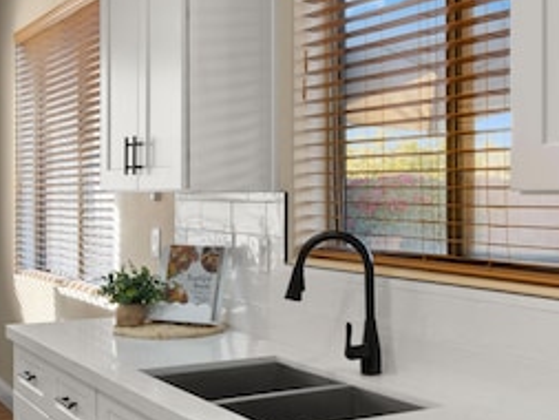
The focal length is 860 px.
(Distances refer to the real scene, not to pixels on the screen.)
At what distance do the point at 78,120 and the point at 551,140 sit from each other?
3.05 meters

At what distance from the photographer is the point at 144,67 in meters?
2.64

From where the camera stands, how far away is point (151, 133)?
103 inches

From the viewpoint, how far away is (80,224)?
4.12 m

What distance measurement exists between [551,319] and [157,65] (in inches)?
52.9

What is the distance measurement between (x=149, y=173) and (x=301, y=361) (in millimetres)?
771

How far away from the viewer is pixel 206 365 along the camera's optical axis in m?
2.18

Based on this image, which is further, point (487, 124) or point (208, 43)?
point (208, 43)

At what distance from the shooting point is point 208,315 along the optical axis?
2.69 metres

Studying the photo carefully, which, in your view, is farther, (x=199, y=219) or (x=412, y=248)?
(x=199, y=219)

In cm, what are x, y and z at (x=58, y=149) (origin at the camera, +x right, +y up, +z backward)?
(-114, 32, -438)

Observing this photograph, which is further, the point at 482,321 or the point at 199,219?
the point at 199,219

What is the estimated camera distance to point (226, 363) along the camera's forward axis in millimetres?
2213

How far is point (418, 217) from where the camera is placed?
2202 mm

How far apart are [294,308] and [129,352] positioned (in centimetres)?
48

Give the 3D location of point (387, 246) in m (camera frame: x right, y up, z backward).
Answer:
(0.27, -0.09, -2.29)

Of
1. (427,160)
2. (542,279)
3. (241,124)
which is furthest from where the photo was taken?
(241,124)

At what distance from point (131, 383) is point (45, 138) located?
288 centimetres

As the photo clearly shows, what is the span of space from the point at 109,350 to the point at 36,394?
36cm

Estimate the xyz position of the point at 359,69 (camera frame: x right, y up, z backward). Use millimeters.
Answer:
(203, 371, -2375)

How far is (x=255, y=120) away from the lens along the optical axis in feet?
8.51

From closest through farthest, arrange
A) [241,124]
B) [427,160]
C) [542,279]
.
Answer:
[542,279]
[427,160]
[241,124]

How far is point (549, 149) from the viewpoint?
4.68 feet
